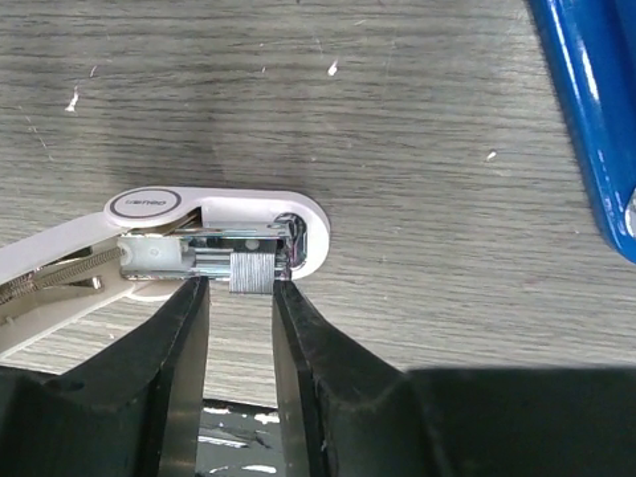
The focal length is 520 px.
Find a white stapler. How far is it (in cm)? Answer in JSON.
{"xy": [228, 203], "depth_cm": 15.6}
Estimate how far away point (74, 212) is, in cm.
17.8
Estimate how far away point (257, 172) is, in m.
0.158
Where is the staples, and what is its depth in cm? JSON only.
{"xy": [252, 273], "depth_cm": 15.6}
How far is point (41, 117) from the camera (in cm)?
16.4
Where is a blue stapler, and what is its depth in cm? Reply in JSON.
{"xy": [592, 77], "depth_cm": 12.1}
